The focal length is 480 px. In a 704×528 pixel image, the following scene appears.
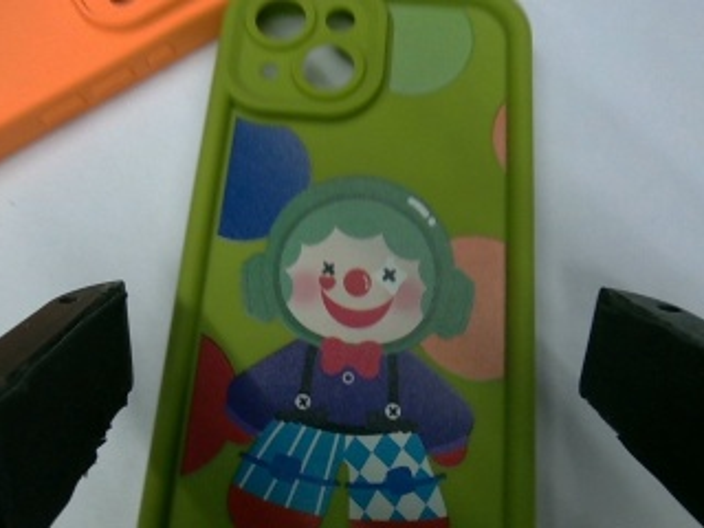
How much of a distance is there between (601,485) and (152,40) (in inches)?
5.79

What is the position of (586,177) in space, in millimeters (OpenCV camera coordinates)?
(58, -22, 125)

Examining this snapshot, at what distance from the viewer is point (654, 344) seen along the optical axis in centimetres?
7.5

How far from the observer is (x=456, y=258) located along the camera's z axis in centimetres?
10.5

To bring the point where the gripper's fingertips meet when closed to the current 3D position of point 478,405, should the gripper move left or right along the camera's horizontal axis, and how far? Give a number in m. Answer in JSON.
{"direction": "right", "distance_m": 0.027}

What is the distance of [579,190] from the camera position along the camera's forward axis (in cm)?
12.4

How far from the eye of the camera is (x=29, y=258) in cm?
11.4

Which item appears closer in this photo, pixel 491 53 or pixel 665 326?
pixel 665 326

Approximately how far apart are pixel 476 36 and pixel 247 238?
74 mm

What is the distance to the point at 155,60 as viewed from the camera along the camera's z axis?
4.75 inches

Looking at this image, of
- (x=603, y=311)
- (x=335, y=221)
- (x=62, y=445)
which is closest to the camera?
(x=62, y=445)

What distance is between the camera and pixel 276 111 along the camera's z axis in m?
0.110

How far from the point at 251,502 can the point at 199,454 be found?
0.014 meters

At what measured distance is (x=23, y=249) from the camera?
0.114 meters

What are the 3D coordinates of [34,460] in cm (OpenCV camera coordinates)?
(-4.0, 2.5, 5.7)

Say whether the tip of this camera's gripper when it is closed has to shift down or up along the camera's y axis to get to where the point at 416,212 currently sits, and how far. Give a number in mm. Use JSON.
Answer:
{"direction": "up", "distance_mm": 18}

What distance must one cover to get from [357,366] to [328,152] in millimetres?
48

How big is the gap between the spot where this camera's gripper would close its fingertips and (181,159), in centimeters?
5.5

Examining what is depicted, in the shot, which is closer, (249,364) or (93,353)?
(93,353)

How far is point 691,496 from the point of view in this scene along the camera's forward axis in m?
0.072

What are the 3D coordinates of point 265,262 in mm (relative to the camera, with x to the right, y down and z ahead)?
(-19, 0, 103)

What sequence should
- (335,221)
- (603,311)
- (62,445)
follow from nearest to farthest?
(62,445) < (603,311) < (335,221)

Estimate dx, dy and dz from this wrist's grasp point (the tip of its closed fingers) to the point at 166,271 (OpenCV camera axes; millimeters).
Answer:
(-44, -5, 2)

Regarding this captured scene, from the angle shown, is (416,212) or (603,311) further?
(416,212)

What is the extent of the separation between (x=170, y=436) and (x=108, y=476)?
2.3cm

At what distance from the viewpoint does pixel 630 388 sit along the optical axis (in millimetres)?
80
